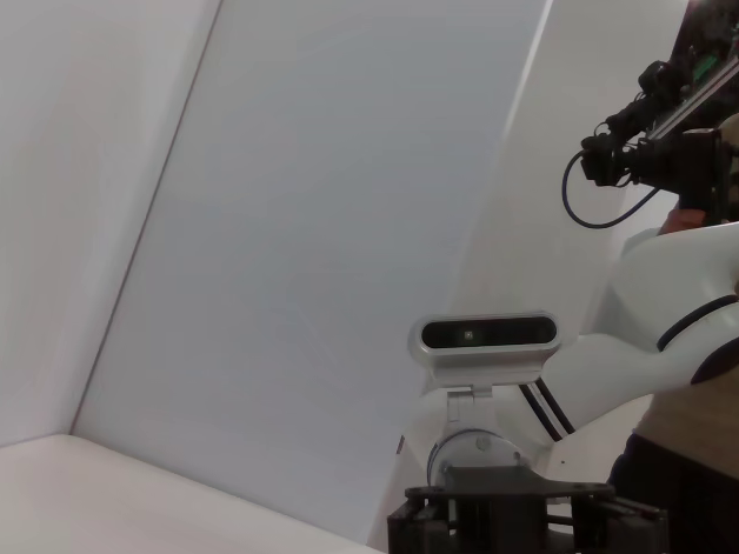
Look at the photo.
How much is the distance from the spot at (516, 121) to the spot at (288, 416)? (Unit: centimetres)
About 44.3 cm, straight-line.
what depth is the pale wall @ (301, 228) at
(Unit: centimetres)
It's roughly 84.0 cm from the lens.
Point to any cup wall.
This photo doesn't show any cup wall.
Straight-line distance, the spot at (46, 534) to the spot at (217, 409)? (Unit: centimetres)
That's roughly 26.5 cm.
